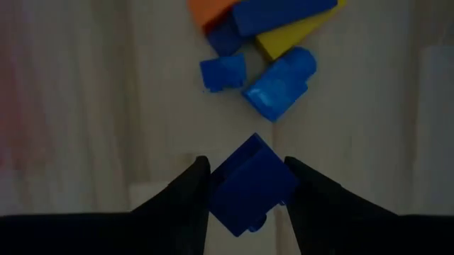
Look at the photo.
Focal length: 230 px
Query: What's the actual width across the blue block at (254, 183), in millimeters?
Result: ~32 millimeters
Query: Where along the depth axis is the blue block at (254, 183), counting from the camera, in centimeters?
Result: ~8.3 centimeters
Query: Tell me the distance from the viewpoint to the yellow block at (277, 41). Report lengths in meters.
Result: ~0.182 meters
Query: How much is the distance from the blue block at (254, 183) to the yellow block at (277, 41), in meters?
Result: ~0.136 meters
